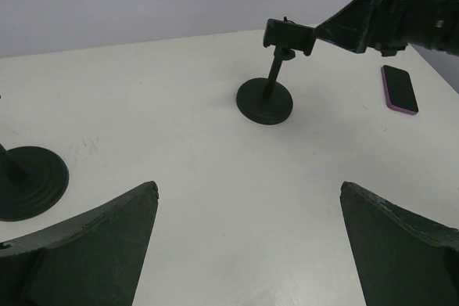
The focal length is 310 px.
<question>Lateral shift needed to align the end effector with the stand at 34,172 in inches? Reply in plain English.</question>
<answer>In the left-right direction, the stand at 34,172 is displaced from the claw by 11.9 inches to the left.</answer>
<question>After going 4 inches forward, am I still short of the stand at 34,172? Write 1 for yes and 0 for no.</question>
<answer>1</answer>
